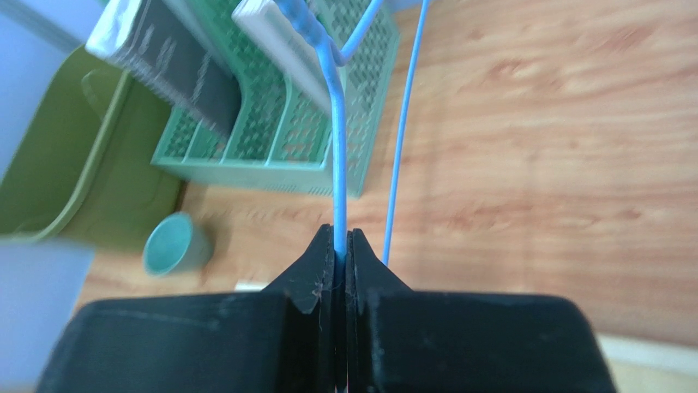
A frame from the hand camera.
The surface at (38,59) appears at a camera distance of 672 mm.
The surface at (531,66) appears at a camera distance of 403 mm.
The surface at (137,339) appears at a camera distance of 32 mm.
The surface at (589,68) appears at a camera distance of 371 mm.
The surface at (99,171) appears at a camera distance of 471 mm.
